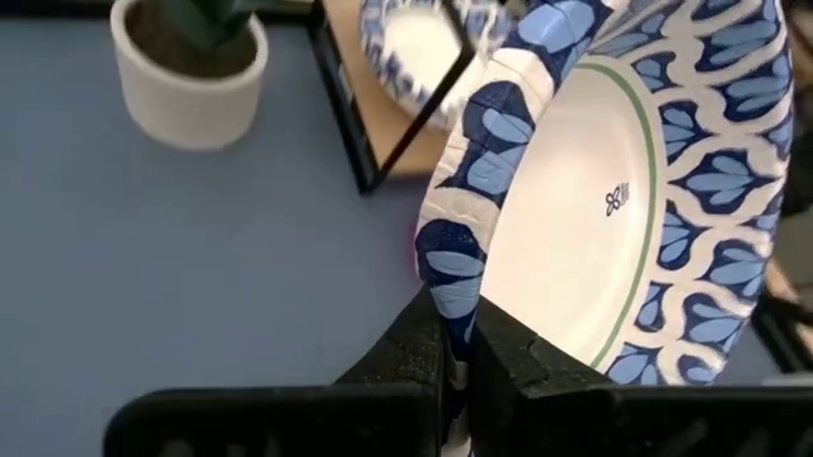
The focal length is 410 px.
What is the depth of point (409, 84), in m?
0.32
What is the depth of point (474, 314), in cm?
8.3
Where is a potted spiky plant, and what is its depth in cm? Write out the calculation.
Pixel: (191, 42)
Opposite edges: (120, 74), (262, 74)
Size in the image = 262 - 120 = 142 px
Real size ≈ 9.3 cm
Distance = focal length × real size / size in the image = 410 × 9.3 / 142 = 26.9 cm
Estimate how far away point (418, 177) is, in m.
0.42
